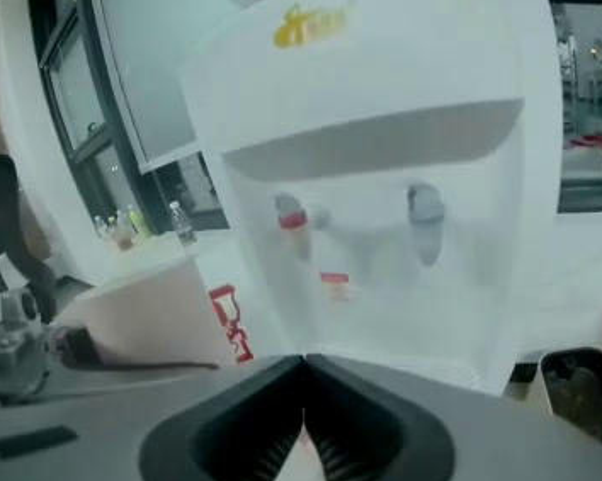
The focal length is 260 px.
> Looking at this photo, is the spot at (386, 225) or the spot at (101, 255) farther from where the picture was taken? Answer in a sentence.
The spot at (101, 255) is farther.
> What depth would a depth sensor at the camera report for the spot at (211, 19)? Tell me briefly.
72.8 centimetres or so.
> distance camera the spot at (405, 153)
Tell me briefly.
Depth: 18.0 centimetres.
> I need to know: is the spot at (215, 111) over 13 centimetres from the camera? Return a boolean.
True
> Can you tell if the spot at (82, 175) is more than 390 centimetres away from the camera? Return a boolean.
False
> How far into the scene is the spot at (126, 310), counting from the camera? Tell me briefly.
11.8 centimetres from the camera.
